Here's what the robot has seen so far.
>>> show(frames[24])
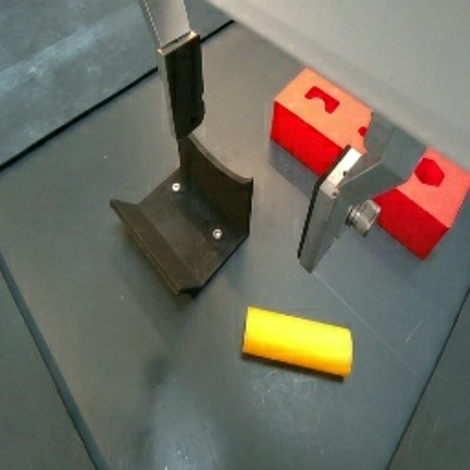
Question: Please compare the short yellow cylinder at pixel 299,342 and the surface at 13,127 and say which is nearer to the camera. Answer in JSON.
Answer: {"estimate": "short yellow cylinder at pixel 299,342"}

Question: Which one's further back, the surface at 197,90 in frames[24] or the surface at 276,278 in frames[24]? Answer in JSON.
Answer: {"estimate": "surface at 276,278 in frames[24]"}

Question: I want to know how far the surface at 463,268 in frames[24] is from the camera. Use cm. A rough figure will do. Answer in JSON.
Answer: {"estimate_cm": 33}

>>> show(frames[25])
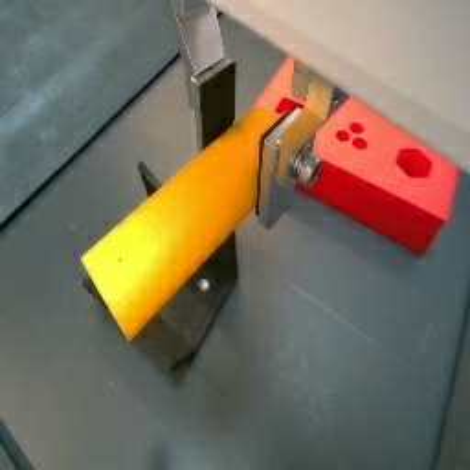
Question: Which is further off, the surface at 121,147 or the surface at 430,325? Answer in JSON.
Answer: {"estimate": "surface at 121,147"}

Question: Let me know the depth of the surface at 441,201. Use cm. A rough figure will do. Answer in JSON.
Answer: {"estimate_cm": 28}

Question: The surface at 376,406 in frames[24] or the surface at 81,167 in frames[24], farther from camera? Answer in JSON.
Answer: {"estimate": "surface at 81,167 in frames[24]"}

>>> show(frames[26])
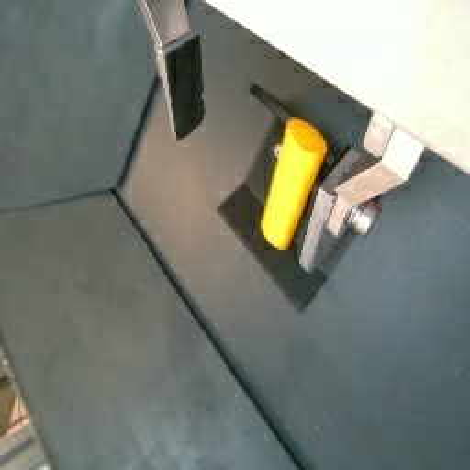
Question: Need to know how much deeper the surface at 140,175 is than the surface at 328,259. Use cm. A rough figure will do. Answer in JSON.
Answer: {"estimate_cm": 13}

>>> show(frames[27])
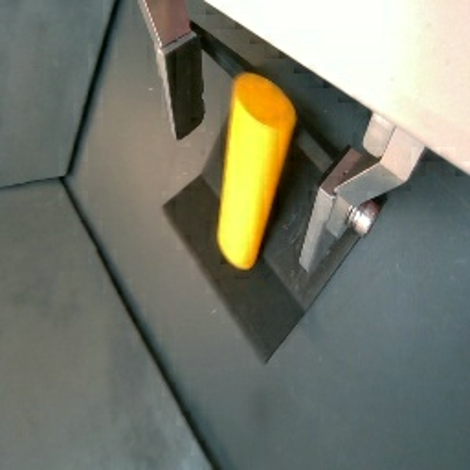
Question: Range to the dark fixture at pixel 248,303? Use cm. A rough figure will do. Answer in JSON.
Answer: {"estimate_cm": 20}

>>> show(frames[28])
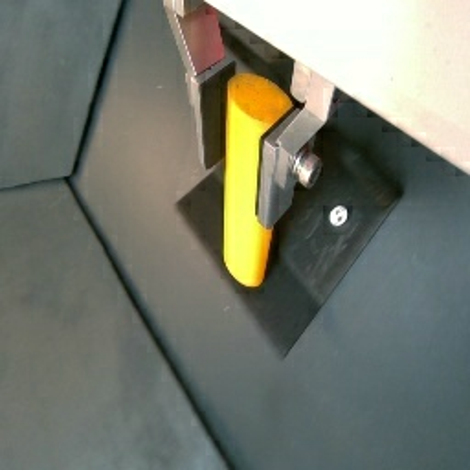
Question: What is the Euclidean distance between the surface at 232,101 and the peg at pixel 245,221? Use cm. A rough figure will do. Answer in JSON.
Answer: {"estimate_cm": 5}

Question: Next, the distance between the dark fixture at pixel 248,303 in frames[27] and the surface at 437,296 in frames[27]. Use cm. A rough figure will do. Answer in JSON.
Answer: {"estimate_cm": 11}

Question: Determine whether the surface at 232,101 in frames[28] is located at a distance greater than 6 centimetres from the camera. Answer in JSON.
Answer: {"estimate": true}

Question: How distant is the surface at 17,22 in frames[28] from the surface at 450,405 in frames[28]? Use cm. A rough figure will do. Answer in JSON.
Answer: {"estimate_cm": 44}

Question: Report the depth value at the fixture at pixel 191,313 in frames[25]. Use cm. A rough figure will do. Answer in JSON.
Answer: {"estimate_cm": 30}

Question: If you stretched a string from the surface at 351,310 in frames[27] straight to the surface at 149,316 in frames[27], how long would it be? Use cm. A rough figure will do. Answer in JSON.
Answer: {"estimate_cm": 20}

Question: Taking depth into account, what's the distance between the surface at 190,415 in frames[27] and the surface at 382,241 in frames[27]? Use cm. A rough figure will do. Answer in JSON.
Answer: {"estimate_cm": 22}

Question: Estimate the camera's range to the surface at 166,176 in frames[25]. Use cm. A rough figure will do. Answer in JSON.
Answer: {"estimate_cm": 39}

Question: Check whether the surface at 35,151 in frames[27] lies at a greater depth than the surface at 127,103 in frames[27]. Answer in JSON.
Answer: {"estimate": true}

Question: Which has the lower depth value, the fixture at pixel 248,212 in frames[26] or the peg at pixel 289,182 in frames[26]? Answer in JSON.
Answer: {"estimate": "peg"}

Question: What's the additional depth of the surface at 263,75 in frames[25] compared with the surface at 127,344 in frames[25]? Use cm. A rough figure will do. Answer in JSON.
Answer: {"estimate_cm": 18}

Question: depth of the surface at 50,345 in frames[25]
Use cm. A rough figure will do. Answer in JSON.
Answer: {"estimate_cm": 30}

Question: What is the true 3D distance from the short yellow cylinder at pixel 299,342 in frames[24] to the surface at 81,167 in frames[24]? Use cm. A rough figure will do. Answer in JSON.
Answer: {"estimate_cm": 33}

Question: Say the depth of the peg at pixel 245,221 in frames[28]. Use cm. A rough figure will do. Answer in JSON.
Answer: {"estimate_cm": 16}

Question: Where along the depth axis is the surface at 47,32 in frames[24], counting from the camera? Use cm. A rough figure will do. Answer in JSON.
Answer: {"estimate_cm": 40}

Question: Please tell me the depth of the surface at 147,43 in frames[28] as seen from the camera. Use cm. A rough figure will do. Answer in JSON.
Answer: {"estimate_cm": 28}

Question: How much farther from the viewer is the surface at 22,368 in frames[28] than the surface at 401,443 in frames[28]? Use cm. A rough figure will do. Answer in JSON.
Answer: {"estimate_cm": 10}

